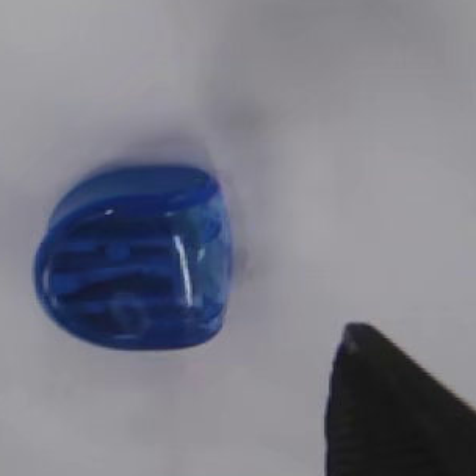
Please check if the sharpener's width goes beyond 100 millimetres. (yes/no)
no

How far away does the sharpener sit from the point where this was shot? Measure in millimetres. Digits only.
156

